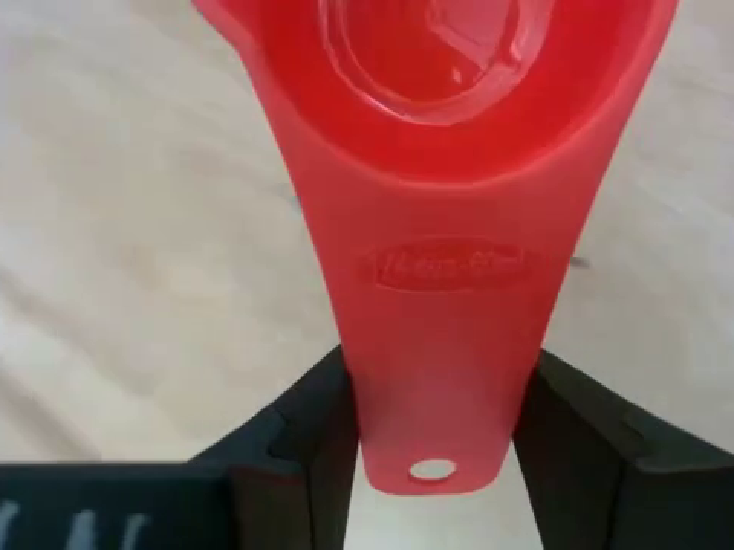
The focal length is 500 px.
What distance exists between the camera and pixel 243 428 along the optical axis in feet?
0.222

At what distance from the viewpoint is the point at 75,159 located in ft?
0.679

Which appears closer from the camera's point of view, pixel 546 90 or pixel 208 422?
pixel 546 90

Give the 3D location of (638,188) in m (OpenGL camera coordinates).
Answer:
(0.078, 0.025, -0.141)

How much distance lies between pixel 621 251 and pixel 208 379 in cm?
16.1

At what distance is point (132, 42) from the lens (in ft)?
0.615

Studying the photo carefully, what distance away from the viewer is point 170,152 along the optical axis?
0.191m

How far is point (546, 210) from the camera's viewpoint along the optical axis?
0.205 ft

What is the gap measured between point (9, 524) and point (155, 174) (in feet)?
0.583

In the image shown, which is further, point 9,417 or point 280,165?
point 9,417

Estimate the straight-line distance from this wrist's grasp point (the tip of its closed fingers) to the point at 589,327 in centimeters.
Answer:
7.2

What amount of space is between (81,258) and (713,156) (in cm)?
23.5

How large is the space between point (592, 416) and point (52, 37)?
234 millimetres

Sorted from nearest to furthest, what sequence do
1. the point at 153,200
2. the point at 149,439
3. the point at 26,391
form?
the point at 153,200, the point at 149,439, the point at 26,391

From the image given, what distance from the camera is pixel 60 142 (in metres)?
0.208

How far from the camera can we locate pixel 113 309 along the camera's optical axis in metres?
0.215

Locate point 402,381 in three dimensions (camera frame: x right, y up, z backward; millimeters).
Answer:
(6, -18, -86)

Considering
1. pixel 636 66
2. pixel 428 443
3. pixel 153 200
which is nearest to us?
pixel 636 66

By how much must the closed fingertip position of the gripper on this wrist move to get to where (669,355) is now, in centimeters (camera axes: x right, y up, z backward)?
(7.8, -0.5, -3.7)

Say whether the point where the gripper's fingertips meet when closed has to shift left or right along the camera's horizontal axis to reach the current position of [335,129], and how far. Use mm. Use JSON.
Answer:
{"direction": "left", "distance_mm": 17}

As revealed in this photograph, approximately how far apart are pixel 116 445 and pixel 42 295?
7.7 centimetres

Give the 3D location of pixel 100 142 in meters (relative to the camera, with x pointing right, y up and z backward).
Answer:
(-0.108, 0.053, -0.201)

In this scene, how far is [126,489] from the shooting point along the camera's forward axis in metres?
0.036

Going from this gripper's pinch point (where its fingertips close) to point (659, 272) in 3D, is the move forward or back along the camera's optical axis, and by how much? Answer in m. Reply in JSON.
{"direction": "forward", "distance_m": 0.034}

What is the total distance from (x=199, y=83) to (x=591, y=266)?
0.149m

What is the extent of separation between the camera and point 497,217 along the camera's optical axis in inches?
2.47

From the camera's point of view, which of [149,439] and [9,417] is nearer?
[149,439]
